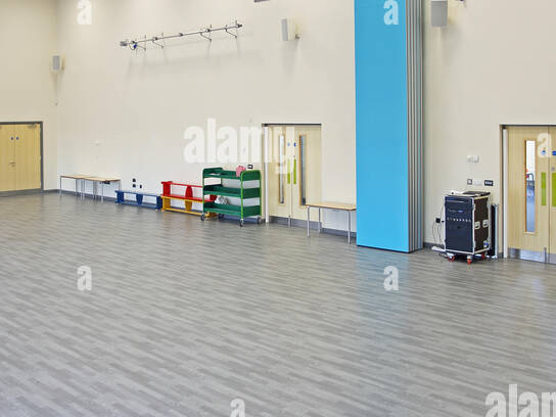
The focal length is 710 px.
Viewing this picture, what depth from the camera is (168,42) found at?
46.9ft

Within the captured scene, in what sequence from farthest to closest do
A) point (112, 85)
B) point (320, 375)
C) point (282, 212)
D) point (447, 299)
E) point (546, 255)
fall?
point (112, 85), point (282, 212), point (546, 255), point (447, 299), point (320, 375)

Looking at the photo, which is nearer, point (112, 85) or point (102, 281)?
point (102, 281)

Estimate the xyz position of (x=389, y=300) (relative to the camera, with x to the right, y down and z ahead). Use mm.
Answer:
(1139, 949, 7416)

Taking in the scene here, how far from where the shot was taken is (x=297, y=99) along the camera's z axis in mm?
11947

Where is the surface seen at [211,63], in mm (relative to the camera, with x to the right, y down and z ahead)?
(-1286, -2748, 13412)

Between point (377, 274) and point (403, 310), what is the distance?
1.67m

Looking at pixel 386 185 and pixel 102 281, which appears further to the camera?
pixel 386 185

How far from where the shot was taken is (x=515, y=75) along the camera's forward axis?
920 centimetres

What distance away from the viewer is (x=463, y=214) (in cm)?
930

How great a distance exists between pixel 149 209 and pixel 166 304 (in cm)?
776

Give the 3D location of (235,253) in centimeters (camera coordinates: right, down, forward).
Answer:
(-61, 64, 997)

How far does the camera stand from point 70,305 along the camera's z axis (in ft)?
23.5

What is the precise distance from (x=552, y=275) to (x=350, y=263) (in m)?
2.42

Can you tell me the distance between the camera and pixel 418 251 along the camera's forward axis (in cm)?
1008

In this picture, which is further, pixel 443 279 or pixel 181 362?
pixel 443 279

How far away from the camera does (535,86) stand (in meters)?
9.06

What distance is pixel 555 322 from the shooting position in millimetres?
6645

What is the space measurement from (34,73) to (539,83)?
12.5 metres

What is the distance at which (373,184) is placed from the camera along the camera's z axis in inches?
407

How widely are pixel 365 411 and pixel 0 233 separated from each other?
8.84 m

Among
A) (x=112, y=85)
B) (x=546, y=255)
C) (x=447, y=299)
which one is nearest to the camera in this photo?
(x=447, y=299)

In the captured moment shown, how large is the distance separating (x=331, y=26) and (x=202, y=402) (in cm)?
789
